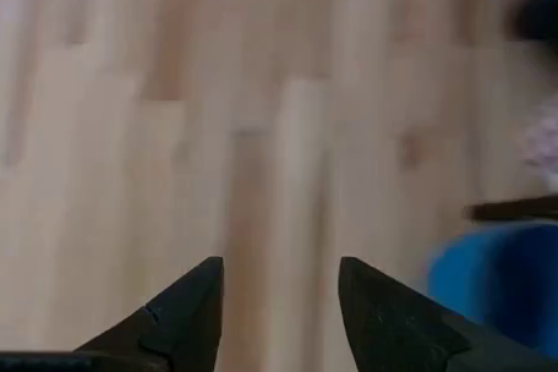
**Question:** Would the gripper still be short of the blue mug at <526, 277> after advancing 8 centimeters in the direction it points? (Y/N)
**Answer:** Y

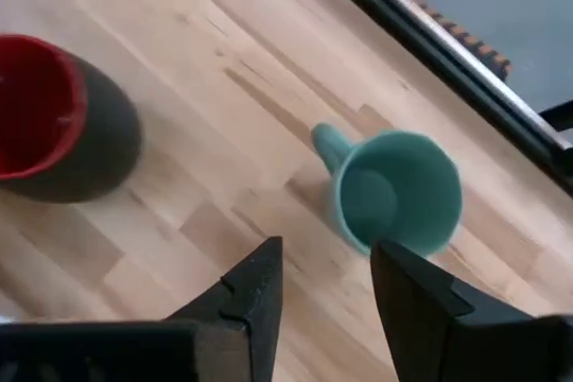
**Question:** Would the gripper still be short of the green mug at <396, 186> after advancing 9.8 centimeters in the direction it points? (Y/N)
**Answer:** Y

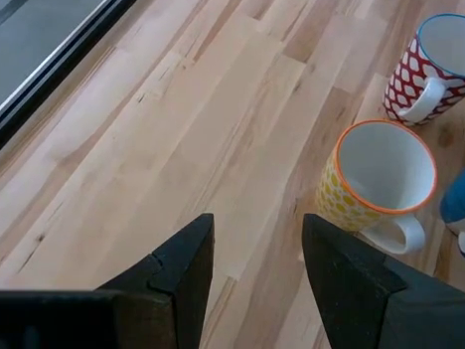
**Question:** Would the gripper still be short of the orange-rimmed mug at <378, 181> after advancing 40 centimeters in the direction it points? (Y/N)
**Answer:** N

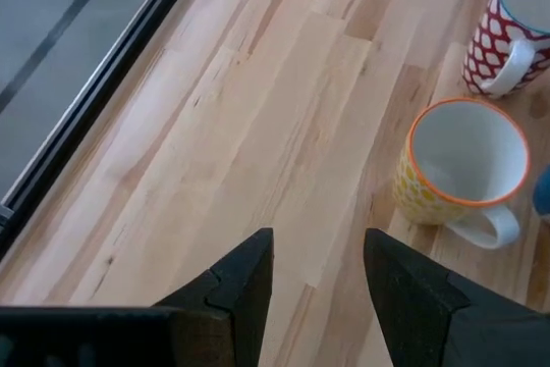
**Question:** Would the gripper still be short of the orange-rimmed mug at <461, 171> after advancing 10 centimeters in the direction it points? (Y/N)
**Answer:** Y

